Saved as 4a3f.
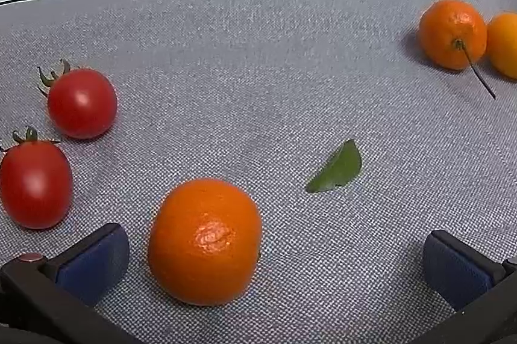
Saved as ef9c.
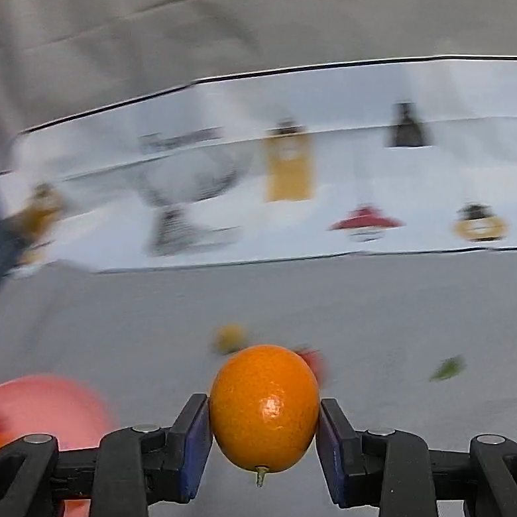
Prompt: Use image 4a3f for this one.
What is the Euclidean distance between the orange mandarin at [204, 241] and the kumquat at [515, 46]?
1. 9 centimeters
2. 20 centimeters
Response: 2.

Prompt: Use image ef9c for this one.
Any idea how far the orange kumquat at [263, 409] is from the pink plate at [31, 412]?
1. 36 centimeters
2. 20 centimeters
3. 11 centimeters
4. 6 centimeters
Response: 1.

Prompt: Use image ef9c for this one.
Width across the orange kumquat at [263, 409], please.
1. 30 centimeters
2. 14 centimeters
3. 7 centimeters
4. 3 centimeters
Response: 4.

